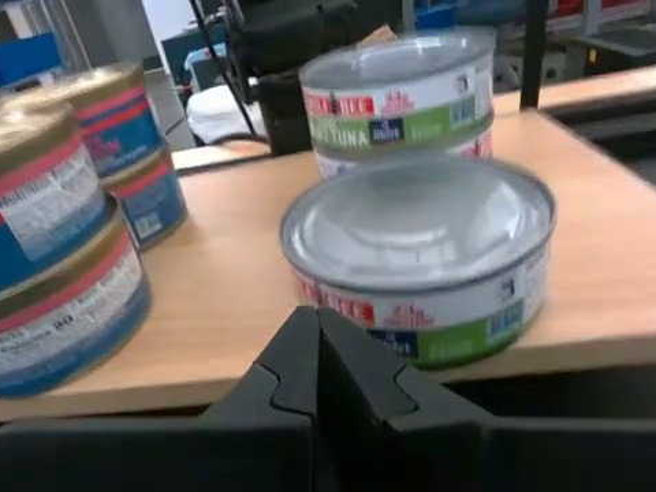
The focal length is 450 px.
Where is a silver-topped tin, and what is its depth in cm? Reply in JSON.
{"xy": [418, 260], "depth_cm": 12.6}
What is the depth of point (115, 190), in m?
0.223
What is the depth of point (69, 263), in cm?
15.0
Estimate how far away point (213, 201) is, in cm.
27.7
